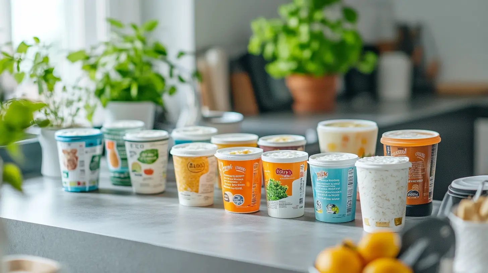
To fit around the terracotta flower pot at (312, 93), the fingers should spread 13.8 cm.
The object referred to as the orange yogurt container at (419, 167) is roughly 12.6 cm long.
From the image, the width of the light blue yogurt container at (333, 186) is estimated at 6.4 cm.
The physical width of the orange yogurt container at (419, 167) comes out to 7.2 cm.
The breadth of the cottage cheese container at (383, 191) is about 6.3 cm.
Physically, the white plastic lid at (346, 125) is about 9.9 cm in length.
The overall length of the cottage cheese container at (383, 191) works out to 10.0 cm.
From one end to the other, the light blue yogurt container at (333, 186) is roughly 9.9 cm.
